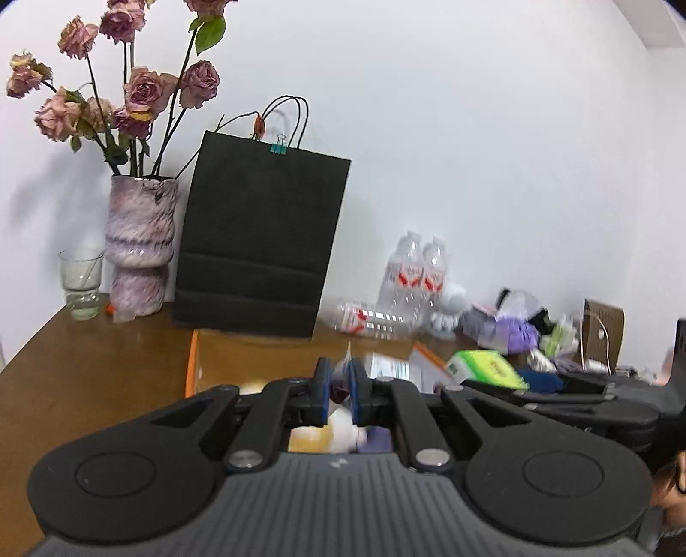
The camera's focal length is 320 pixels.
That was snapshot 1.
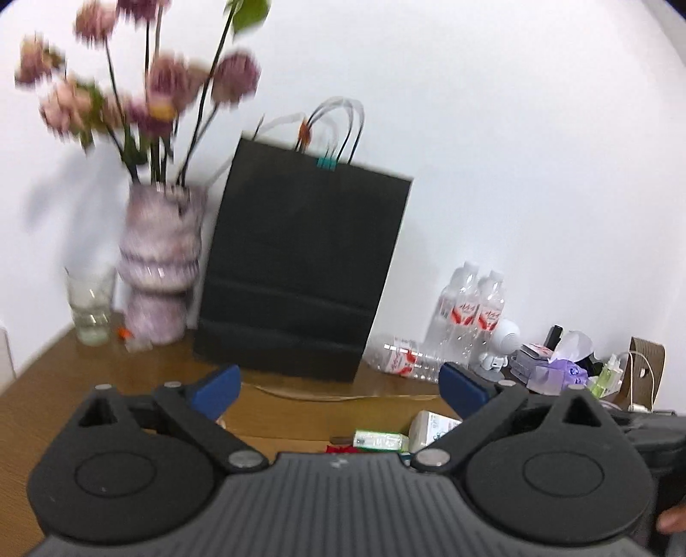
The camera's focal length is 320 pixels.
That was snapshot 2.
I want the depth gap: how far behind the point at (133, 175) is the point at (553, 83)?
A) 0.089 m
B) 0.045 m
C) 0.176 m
C

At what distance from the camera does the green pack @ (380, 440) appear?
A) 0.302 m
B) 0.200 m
A

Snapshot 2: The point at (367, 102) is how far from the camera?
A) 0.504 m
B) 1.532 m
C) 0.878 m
A

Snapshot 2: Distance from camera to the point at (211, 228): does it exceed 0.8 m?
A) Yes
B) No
B

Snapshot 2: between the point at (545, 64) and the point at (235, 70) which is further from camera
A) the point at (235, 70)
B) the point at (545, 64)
B

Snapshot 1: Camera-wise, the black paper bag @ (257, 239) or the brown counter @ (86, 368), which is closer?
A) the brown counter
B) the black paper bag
A

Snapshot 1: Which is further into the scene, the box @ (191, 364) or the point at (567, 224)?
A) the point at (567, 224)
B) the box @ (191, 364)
A

